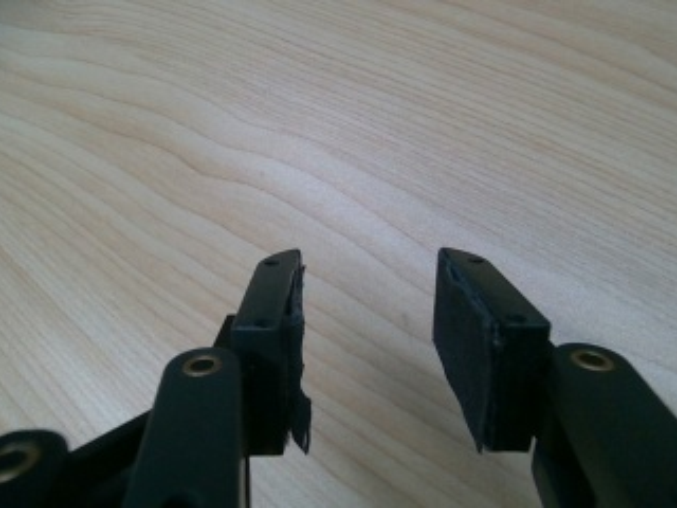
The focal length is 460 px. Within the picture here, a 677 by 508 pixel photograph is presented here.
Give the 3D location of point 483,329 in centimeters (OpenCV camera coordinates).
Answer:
(2.3, 1.2, 7.3)

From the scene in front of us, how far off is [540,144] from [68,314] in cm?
17.5

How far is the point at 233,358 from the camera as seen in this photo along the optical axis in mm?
69

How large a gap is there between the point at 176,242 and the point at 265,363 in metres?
0.11

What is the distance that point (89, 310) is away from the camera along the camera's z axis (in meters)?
0.16

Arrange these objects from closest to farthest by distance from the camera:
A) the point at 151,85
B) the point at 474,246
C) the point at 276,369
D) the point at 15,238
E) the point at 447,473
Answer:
the point at 276,369
the point at 447,473
the point at 474,246
the point at 15,238
the point at 151,85

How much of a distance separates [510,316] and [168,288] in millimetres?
122

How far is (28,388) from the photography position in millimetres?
149

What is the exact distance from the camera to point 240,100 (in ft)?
0.62

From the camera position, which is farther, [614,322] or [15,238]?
[15,238]

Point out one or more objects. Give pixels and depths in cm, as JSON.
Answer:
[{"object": "table", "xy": [413, 128], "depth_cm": 17.1}]

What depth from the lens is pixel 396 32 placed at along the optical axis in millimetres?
192

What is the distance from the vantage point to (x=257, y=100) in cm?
18.8

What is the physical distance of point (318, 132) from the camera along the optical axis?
0.18 meters

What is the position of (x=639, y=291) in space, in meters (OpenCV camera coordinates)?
(0.088, 0.011, 0.135)

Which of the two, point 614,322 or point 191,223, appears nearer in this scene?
point 614,322

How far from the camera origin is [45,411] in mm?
145

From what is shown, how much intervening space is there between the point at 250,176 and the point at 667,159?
142mm
